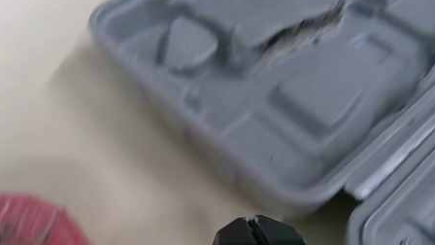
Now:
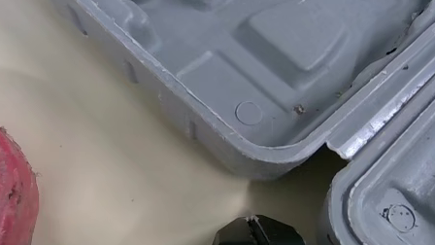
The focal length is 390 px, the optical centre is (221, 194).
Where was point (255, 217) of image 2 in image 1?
on the gripper
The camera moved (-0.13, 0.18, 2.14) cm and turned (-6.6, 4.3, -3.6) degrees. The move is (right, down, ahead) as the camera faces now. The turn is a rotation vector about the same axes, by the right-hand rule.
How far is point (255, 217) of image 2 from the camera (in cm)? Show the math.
Same point in image 1: it moves with the camera, so can't triangulate
Depth by eye ~ 9.1 cm
